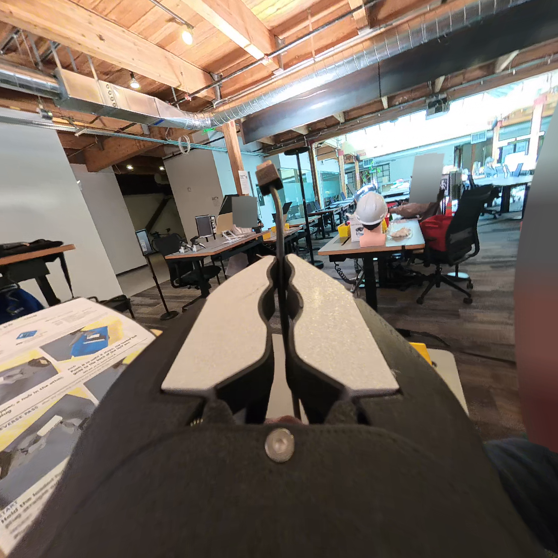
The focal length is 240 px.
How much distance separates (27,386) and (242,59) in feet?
16.441

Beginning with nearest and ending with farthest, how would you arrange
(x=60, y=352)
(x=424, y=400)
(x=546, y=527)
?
(x=424, y=400), (x=546, y=527), (x=60, y=352)

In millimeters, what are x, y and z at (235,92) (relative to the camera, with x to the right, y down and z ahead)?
(-738, -3227, 4176)

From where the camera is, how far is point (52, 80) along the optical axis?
2.475m

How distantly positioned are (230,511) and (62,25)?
3.938 m

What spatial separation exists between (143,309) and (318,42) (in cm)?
469.7

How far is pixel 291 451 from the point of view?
4.9 centimetres

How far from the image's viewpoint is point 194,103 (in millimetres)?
4464

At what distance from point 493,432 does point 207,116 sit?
5063 millimetres

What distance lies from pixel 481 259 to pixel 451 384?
11.374ft

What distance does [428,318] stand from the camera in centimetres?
213.9

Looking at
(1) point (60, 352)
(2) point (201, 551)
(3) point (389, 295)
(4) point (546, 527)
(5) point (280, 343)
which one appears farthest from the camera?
(3) point (389, 295)

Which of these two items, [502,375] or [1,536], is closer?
[1,536]

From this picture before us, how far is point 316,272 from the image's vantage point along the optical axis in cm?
10.9

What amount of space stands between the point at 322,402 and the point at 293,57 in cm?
486.2

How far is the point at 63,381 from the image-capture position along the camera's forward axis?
1.274 ft

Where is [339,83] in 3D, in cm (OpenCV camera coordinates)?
(93.0, -294.3, 361.3)

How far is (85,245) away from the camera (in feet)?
13.327

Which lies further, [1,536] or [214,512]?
[1,536]

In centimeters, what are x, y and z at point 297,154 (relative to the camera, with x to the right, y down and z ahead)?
(29.5, -189.5, 365.7)

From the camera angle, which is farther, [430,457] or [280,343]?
[280,343]

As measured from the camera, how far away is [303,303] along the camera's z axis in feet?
0.300

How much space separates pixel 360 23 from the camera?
291.0 centimetres
